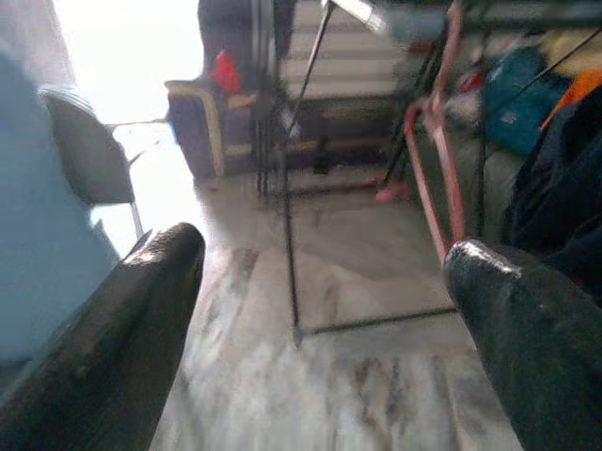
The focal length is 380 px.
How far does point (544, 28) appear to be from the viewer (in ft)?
1.20

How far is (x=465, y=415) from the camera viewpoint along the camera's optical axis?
0.88 metres

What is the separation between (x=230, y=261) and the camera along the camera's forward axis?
52.28 inches

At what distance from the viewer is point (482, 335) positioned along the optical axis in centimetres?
8.6

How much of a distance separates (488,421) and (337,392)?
1.134ft

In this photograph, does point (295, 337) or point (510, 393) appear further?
point (295, 337)

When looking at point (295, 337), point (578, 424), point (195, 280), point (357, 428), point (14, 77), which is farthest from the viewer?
point (295, 337)

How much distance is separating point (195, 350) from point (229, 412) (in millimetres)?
205

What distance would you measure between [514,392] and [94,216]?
587mm

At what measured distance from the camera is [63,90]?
562mm

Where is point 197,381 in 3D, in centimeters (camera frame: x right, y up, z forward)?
(-26.5, -38.2, 93.8)

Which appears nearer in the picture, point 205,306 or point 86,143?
point 86,143

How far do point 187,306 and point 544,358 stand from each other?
7.3 centimetres

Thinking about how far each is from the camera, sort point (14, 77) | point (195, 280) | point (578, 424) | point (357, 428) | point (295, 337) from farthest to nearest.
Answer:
1. point (295, 337)
2. point (357, 428)
3. point (14, 77)
4. point (195, 280)
5. point (578, 424)

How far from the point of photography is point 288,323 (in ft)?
3.60

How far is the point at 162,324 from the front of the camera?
7.4 cm

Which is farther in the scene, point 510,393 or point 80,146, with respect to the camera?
point 80,146

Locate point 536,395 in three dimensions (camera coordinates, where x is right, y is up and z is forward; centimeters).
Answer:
(4.1, -3.0, 6.8)

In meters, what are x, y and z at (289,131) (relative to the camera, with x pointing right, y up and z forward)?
(-0.039, 0.231, 0.941)

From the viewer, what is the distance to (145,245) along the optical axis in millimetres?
81

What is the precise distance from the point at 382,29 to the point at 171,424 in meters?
0.87

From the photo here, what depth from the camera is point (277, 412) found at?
2.877 feet

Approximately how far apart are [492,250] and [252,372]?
96.2 centimetres
